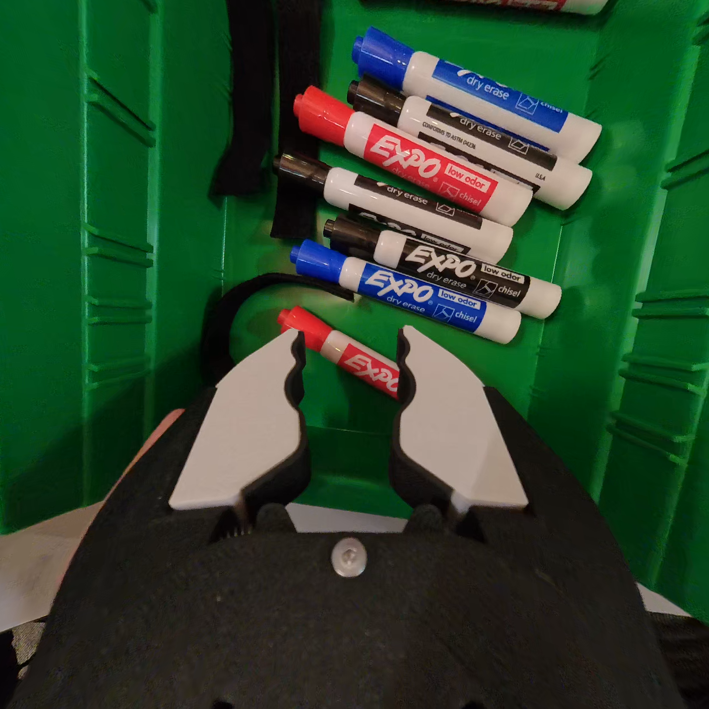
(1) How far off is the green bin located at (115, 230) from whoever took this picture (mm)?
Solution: 108
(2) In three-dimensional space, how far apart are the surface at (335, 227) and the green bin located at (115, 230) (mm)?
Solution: 89
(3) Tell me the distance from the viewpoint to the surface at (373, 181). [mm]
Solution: 145
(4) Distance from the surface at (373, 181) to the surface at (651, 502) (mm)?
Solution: 169
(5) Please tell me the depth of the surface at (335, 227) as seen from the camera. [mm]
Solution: 149
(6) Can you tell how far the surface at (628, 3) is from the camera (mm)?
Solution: 129
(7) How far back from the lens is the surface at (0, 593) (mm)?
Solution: 278
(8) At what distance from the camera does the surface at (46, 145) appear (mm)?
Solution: 85
